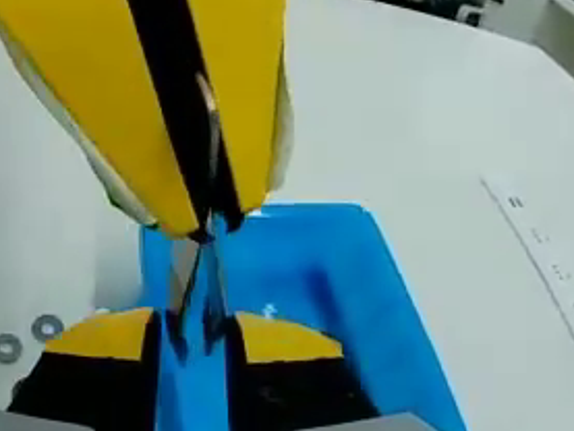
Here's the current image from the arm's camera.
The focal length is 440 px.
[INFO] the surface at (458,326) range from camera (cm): 27.4
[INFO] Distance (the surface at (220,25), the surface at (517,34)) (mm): 3315
